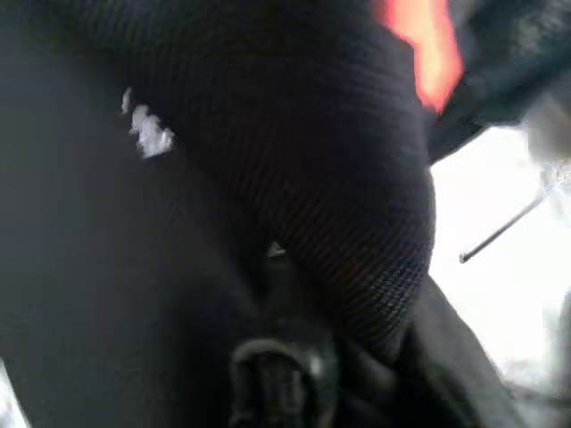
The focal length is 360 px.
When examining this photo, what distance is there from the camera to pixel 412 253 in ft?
0.17

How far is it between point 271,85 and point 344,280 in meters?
0.03

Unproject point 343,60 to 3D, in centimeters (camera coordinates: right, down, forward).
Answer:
(0.8, -2.0, 4.6)

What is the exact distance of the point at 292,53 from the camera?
47 mm

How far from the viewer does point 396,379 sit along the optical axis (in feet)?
0.20

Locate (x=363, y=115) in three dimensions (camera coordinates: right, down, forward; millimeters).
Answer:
(11, -13, 49)

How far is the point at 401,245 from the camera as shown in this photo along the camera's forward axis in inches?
2.05

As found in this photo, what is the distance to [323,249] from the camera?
0.174 feet

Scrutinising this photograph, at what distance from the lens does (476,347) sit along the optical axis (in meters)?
0.09

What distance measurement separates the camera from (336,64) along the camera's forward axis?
0.152ft

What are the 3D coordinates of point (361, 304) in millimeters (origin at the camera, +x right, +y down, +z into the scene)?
(11, 14, 54)

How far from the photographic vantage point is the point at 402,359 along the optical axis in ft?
0.20

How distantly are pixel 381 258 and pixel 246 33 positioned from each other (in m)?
0.04

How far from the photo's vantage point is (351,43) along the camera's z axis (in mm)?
47

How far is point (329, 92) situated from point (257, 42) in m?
0.01
